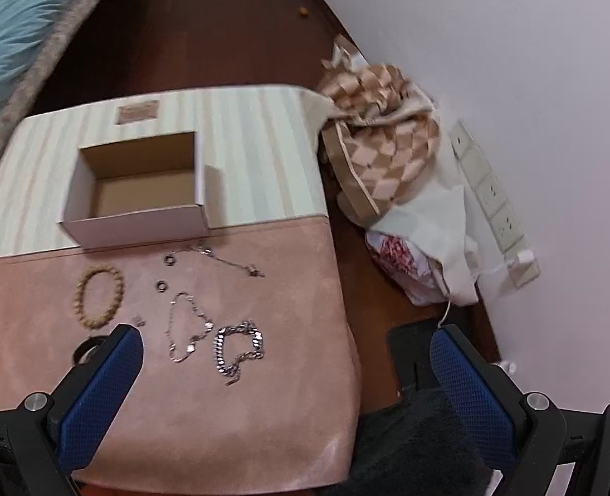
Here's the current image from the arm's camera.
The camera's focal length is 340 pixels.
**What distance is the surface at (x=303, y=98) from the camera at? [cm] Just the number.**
59.4

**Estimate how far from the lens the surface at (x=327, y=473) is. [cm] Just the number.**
30.8

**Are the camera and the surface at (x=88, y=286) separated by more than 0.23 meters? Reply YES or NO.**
YES

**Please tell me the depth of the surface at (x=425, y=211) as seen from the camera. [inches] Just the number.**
31.9

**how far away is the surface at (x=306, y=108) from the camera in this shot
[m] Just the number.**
0.605

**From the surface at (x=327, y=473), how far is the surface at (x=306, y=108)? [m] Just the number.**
0.580

